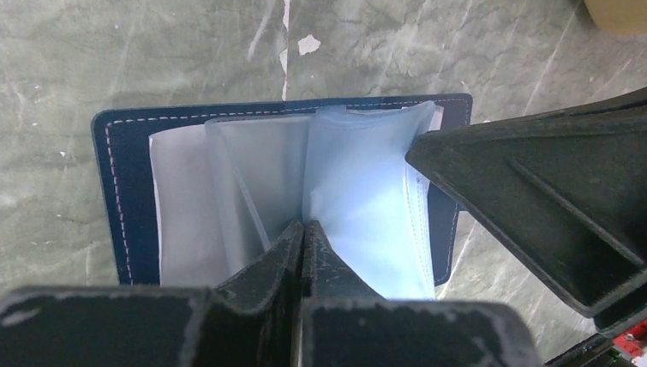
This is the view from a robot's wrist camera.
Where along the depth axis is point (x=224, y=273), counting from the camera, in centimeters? 13.8 cm or so.
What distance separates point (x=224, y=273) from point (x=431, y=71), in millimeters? The distance is about 122 mm.
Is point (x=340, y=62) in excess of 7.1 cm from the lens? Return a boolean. true
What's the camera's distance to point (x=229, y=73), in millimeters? 122 mm or so.
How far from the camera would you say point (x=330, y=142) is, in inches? 5.4 in, roughly.
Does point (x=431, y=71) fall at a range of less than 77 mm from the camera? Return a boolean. false
